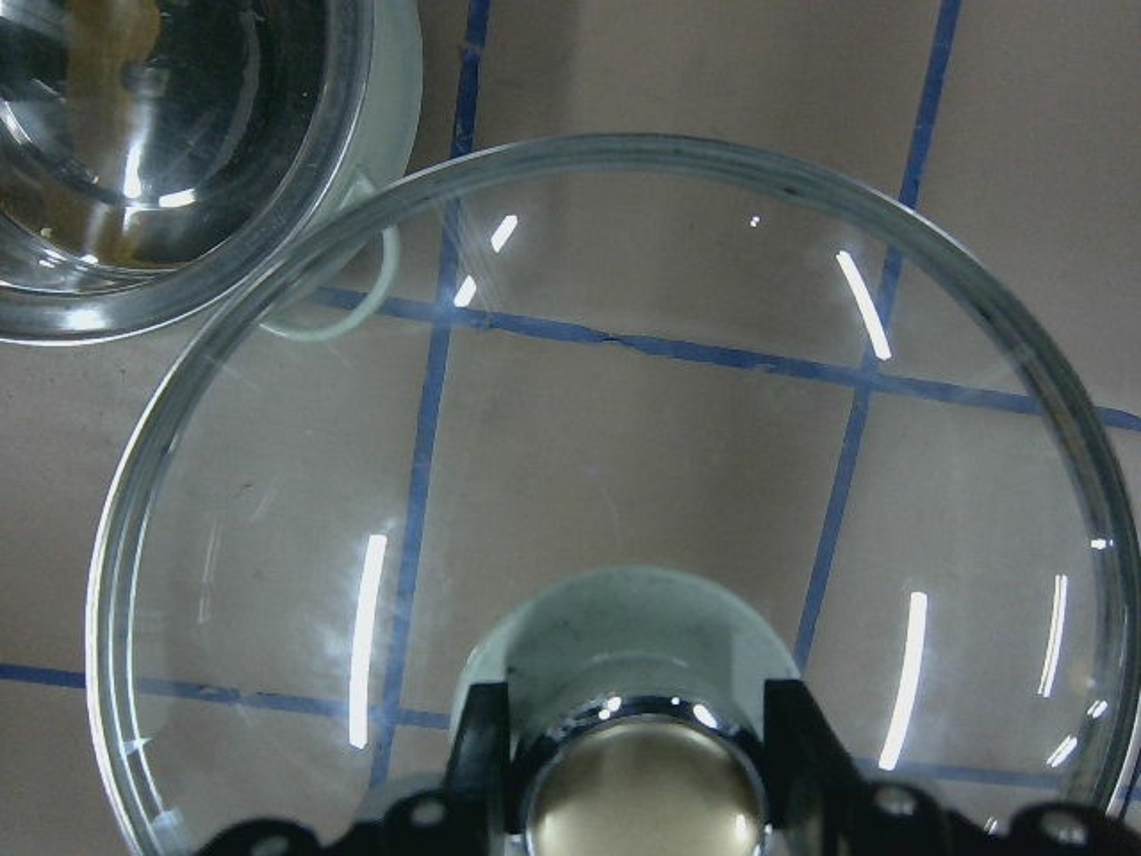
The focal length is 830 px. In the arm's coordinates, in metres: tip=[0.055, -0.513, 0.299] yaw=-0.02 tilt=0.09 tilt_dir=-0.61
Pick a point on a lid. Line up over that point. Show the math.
Lid: at (624, 464)
Where the gripper would land: (635, 729)
Gap right in the image ≈ 0.036 m
Gap up in the image ≈ -0.008 m, after correcting for the viewing angle (in raw pixels, the point is above the landing spot)
Image right, in the arm's axes = (cos(yaw), sin(yaw)) = (cos(-0.02), sin(-0.02)) = (1.000, -0.020)
Image up, in the arm's axes = (-sin(yaw), cos(yaw)) = (0.020, 1.000)
Move = gap right × image right + gap up × image up = 0.036 × (1.000, -0.020) + (-0.008) × (0.020, 1.000) = (0.036, -0.009) m
Target = tip + move = (0.055, -0.513) + (0.036, -0.009) = (0.091, -0.522) m
Length of the move = √(0.036² + (-0.009)²) = 0.037 m
Already lined up (within 0.02 m)? 0.037 ≥ 0.02, so no
